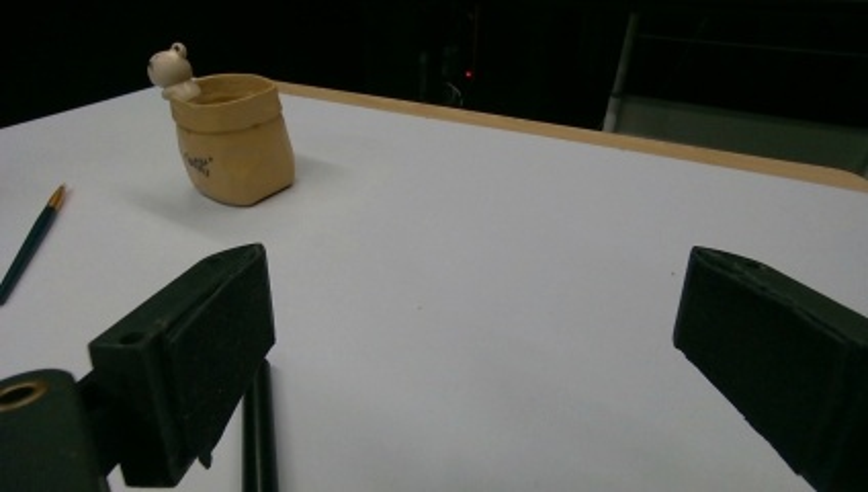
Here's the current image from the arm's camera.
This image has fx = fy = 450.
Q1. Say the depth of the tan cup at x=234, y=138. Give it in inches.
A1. Around 11.7 in.

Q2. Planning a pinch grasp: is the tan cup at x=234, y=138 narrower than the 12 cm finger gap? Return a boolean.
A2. True

